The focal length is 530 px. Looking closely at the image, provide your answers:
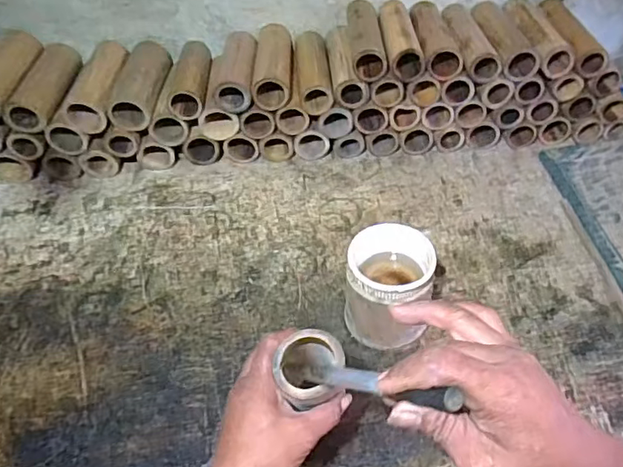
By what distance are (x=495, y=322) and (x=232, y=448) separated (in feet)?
0.76

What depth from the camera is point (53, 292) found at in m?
0.75

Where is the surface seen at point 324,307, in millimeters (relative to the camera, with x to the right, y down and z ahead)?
(20, 92, 686)

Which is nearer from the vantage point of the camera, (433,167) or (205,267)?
(205,267)

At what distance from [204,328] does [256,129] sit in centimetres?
34.3

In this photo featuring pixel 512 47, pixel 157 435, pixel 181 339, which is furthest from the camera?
pixel 512 47

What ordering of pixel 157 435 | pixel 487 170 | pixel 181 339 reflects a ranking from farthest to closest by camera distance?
pixel 487 170, pixel 181 339, pixel 157 435

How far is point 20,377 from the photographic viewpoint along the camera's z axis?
26.42 inches

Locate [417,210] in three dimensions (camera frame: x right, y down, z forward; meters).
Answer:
(0.161, -0.035, 0.785)

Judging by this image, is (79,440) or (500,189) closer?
(79,440)

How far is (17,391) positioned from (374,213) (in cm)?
48.3

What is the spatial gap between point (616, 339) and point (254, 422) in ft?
1.46

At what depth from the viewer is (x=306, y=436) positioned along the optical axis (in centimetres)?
44.5

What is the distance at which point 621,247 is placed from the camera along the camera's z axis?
0.70 m

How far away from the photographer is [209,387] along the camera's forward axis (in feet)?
2.08

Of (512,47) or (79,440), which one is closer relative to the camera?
(79,440)

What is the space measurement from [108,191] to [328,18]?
1.471 ft

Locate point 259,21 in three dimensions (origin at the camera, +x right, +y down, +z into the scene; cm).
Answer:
(-8.5, -35.9, 89.7)

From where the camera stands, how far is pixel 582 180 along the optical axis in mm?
795

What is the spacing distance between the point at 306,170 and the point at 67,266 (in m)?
0.36

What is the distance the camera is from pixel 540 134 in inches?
33.70

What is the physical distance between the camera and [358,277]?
1.898 ft

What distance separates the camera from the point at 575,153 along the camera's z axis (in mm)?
843
